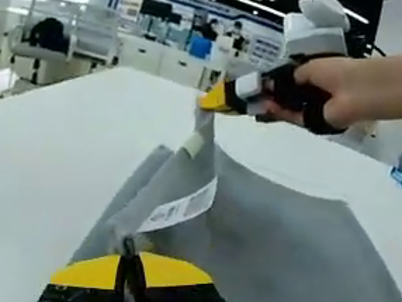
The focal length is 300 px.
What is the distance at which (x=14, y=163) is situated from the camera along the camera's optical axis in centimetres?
27.0

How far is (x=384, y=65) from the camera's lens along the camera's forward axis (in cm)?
21.5

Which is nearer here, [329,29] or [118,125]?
[329,29]

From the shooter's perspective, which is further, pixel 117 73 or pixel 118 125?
pixel 117 73

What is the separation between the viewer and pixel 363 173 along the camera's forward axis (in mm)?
824

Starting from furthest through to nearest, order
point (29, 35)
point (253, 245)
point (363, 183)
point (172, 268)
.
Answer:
1. point (29, 35)
2. point (363, 183)
3. point (253, 245)
4. point (172, 268)

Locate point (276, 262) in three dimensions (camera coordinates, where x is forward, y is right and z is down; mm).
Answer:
(290, 82, 115)

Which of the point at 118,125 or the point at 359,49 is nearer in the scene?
the point at 359,49

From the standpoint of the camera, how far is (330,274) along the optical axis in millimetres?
297

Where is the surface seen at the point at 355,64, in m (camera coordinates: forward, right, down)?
(0.236, 0.143, -0.072)

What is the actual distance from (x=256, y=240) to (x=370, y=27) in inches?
235.59

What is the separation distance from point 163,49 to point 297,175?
2.41 m

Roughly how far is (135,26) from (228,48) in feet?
8.90

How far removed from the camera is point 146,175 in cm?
35.8

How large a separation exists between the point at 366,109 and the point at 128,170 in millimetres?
275

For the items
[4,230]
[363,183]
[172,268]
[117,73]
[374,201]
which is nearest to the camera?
[172,268]

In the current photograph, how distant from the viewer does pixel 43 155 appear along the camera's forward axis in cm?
31.0

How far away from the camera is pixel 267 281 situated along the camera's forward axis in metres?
0.26

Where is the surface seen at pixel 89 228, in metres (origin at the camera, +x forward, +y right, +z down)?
(0.238, -0.093, 0.068)

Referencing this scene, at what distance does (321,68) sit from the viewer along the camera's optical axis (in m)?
0.26

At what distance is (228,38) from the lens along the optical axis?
3.55 m

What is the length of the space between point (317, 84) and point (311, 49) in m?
0.03

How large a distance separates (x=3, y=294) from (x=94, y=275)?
110mm
